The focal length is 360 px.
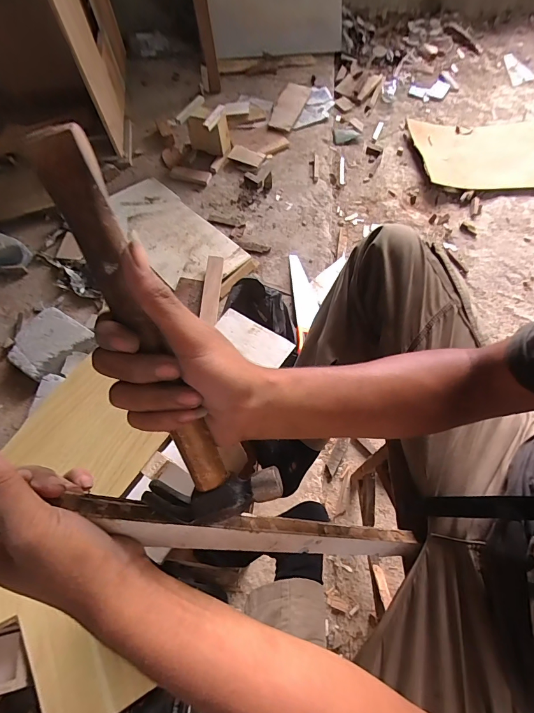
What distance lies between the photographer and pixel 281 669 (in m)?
0.206

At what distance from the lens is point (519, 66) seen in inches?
69.69

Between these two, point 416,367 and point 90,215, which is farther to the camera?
point 416,367

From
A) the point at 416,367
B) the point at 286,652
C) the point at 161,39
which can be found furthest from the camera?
the point at 161,39

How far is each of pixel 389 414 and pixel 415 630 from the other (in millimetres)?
257

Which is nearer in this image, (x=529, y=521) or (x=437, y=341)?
(x=529, y=521)

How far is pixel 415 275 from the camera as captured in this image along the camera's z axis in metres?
0.508

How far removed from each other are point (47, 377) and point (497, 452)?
1.075 m

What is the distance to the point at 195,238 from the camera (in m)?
1.309

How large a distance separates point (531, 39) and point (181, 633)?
2600 mm

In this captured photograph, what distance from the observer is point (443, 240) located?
1.317m

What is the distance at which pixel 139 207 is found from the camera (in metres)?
1.408

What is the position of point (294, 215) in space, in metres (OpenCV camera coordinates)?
(0.103, -0.478, 1.344)

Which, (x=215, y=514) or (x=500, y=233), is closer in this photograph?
(x=215, y=514)

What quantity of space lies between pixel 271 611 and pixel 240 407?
16.37 inches

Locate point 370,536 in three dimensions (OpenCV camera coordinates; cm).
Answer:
(11.8, 20.8, 37.7)

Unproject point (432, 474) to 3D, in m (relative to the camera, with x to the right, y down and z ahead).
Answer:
(0.212, 0.155, 0.427)

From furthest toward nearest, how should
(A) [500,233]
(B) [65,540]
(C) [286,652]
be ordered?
(A) [500,233] → (C) [286,652] → (B) [65,540]

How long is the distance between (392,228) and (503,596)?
1.556ft

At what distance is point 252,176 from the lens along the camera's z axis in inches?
57.09

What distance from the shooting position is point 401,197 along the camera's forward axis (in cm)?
141.6

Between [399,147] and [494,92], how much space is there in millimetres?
611

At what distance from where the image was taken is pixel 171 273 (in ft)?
4.027
